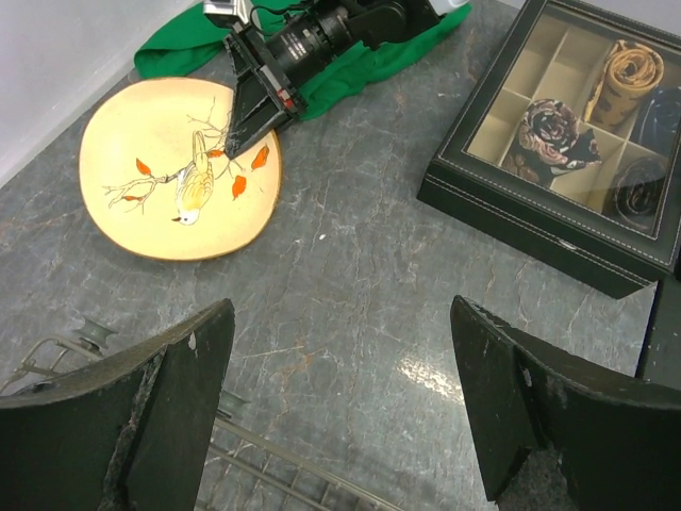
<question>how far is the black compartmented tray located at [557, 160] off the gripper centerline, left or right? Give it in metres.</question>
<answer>right by 0.224 m</answer>
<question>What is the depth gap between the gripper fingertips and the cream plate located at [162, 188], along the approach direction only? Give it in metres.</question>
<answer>0.264 m</answer>
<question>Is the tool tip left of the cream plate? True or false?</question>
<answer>false</answer>
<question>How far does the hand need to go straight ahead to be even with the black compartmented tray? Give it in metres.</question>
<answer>0.276 m</answer>
